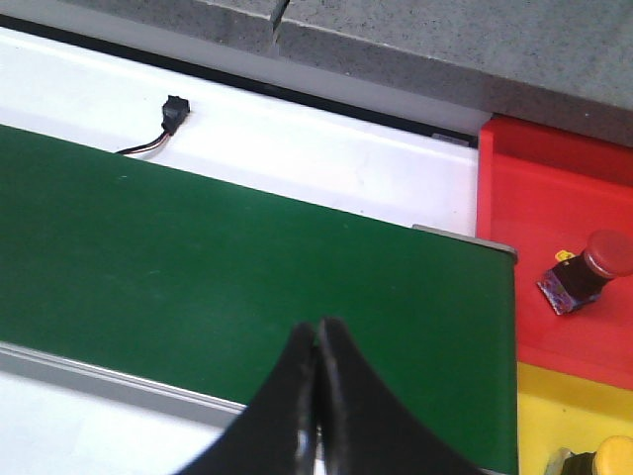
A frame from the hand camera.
Prompt: left or right for the red tray seen at 555,187
Response: Right

Prompt: how far till the fingertips are even with the yellow tray seen at 568,411
[centimeters]
Response: 19.2 centimeters

Prompt: how far forward must the claw go to be level with the red tray seen at 555,187
[centimeters]
Response: 37.3 centimeters

